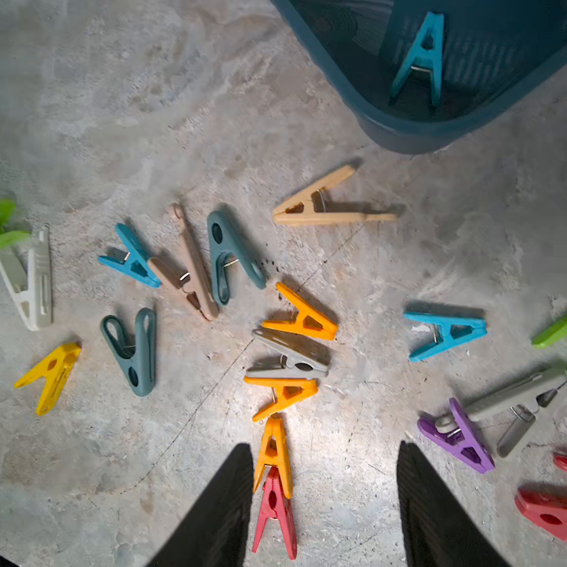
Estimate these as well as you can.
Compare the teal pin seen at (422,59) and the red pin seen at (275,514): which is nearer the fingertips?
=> Pretty sure it's the red pin.
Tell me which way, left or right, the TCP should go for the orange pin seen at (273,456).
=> For the orange pin seen at (273,456), it's left.
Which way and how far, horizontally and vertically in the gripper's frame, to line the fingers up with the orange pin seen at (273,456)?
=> It's 2.9 centimeters left and 10.9 centimeters down in the gripper's frame.
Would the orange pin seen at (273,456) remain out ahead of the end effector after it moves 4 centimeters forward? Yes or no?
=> yes
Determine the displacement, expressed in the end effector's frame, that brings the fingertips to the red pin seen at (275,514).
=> In the end effector's own frame, reaching the red pin seen at (275,514) takes a move of 2.8 centimeters left, 13.9 centimeters down and 6.3 centimeters forward.
